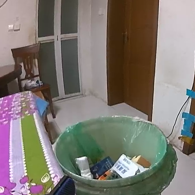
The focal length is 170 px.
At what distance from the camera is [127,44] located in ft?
7.214

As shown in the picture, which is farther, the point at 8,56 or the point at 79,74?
the point at 79,74

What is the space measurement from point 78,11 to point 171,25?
1.731 meters

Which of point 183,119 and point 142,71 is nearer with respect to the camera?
point 183,119

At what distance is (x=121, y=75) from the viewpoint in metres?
2.390

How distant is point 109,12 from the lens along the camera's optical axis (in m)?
2.059

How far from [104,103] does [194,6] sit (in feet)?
6.009

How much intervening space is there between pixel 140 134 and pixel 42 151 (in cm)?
25.1

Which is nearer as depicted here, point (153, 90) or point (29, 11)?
point (153, 90)

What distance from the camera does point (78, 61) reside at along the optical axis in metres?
2.799

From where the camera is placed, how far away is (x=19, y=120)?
1.586 ft

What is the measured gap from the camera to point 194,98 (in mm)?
1165

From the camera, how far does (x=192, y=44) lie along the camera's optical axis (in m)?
1.109

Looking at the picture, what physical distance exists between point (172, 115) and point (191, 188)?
0.659 metres

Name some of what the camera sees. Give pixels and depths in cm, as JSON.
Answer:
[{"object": "green-lined trash bin", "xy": [116, 188], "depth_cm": 26.0}]

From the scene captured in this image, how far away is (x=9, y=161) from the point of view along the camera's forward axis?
303 millimetres

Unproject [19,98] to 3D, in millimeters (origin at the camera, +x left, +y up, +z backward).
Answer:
(344, 10, -710)

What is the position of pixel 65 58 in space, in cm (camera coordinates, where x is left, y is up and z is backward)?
(52.4, 61.5, -271.1)
